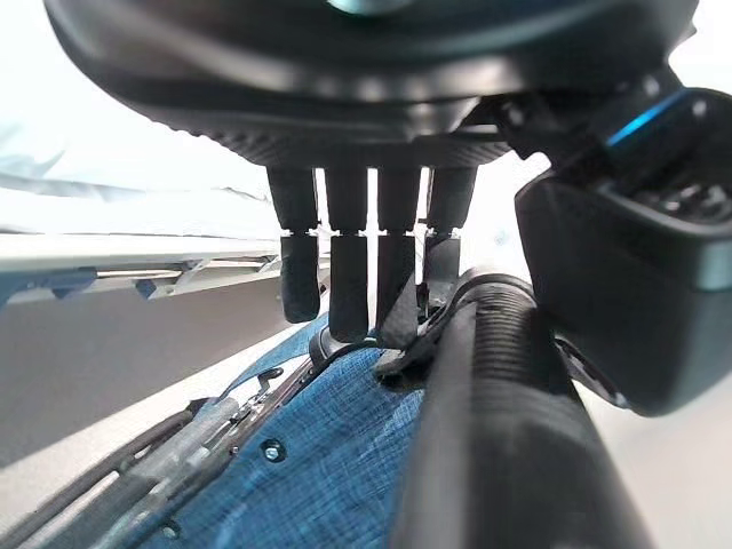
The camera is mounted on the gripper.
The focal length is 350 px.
Looking at the spot at pixel x=570, y=302 and the spot at pixel x=570, y=38, the camera sits closer to the spot at pixel x=570, y=38.
Between the spot at pixel x=293, y=284 and the spot at pixel x=687, y=397, the one more in the foreground is the spot at pixel x=687, y=397.
The spot at pixel x=525, y=158 has a depth from the camera of 6.8 cm.
The spot at pixel x=230, y=112 has a depth from the camera of 6.0 cm.
The spot at pixel x=525, y=158 and the spot at pixel x=570, y=302 sit about 3.2 cm from each other.
The range from the camera to the spot at pixel x=490, y=140 is 7.7 cm.
